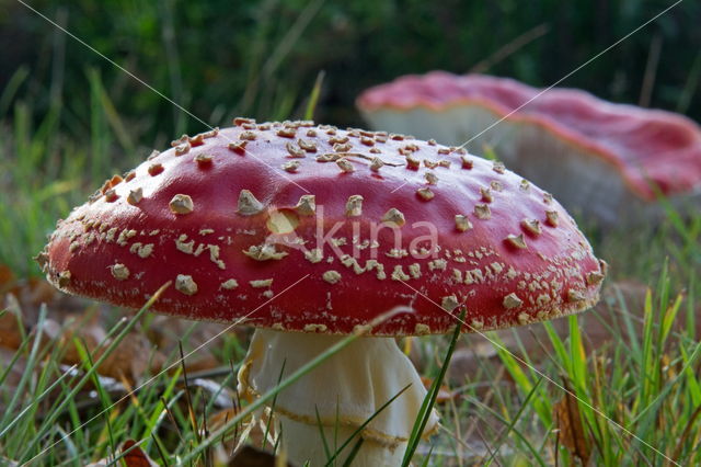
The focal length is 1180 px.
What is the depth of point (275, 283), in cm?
24.6
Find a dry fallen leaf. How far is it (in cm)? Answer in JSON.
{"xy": [572, 428], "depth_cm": 30.1}
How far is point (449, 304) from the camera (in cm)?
24.9
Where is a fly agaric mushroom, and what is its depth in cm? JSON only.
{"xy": [332, 254], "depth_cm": 24.9}
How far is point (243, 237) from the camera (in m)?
0.251
